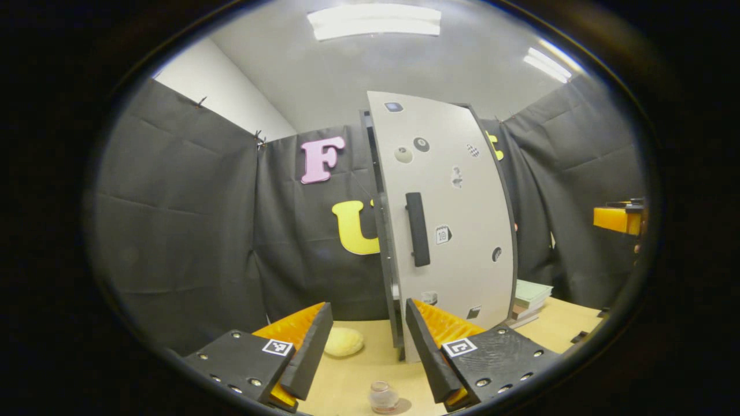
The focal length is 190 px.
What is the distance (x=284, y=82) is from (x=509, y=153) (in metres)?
2.447

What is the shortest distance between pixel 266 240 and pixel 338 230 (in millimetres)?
433

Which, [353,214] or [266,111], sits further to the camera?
[266,111]

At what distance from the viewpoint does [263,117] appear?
1615 mm

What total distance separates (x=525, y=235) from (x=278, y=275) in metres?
1.635

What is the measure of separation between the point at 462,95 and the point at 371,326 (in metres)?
2.879

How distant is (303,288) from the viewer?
2.866ft

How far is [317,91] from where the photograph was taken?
1770 millimetres

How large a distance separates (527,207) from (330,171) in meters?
1.407

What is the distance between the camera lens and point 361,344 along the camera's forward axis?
535mm

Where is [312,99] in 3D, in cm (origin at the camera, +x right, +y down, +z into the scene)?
(-75.3, -163.8, 190.6)

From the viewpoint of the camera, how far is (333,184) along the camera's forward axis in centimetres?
103.2

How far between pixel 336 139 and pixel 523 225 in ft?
4.836

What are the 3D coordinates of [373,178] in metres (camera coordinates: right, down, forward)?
(0.009, -0.098, 0.506)

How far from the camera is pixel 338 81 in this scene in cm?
163.7

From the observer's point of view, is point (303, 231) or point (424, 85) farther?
point (424, 85)

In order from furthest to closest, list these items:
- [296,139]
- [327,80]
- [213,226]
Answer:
1. [327,80]
2. [296,139]
3. [213,226]

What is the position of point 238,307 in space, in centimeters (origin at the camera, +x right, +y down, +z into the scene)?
(-66.4, 56.1, 61.4)

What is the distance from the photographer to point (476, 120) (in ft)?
1.478

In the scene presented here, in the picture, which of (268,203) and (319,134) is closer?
(268,203)

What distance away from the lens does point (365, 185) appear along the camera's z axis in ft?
3.360

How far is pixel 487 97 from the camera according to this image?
5.430 ft

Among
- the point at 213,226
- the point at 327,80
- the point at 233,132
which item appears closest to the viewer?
the point at 213,226
